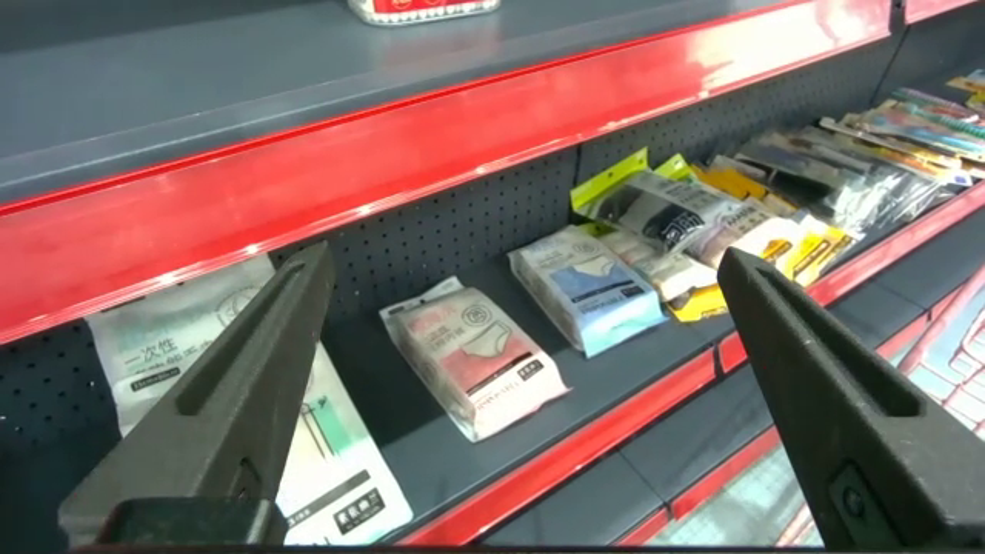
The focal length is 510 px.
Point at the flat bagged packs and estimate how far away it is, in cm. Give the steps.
Position in the image: (470, 357)
Endpoints: (429, 391), (518, 324)
Span in the image = √((518 − 429)² + (391 − 324)²) = 111 px
True span ≈ 13.0 cm
Depth = focal length × true span / span in the image = 510 × 13.0 / 111 = 59.7 cm
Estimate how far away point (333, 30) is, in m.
0.27
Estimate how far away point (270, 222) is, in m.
0.21
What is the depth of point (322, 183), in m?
0.21
